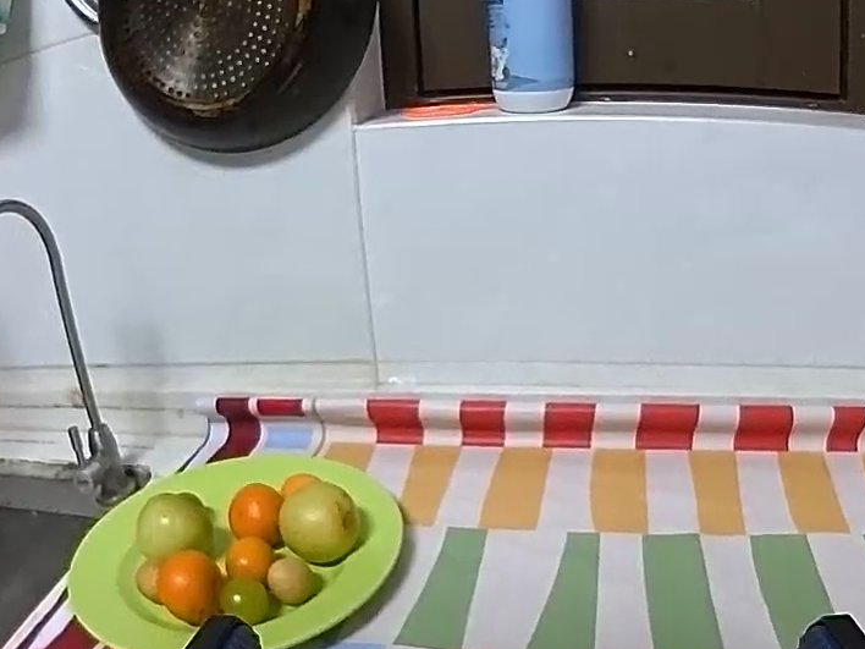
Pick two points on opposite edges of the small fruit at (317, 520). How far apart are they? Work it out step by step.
Real span ≈ 4.6 cm
Edge pixels: (296, 495), (345, 554)
Span in pixels = sqrt((345 - 296)^2 + (554 - 495)^2) = 77 px
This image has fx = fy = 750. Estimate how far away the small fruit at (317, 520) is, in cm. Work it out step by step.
Distance = focal length * real span / span in pixels = 750 * 4.6 / 77 = 44.8 cm
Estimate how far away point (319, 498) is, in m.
0.433
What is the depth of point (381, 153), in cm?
51.5
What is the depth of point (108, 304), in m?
0.590
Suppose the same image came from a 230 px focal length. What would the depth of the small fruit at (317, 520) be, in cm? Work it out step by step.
Distance = focal length * real span / span in pixels = 230 * 4.6 / 77 = 13.7 cm
